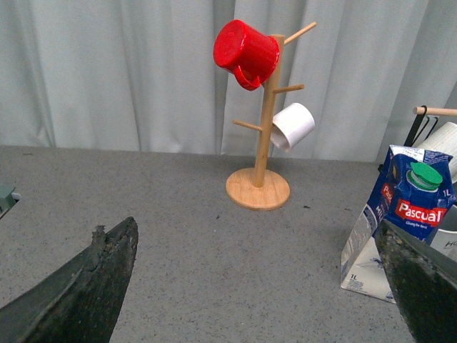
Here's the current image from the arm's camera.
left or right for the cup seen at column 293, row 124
right
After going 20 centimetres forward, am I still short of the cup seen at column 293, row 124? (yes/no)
yes
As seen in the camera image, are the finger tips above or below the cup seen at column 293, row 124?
below
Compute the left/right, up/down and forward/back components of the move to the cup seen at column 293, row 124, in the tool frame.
10.5 centimetres to the right; 10.6 centimetres down; 40.4 centimetres forward
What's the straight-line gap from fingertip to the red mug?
33.4 centimetres
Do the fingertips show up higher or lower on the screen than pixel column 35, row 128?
lower
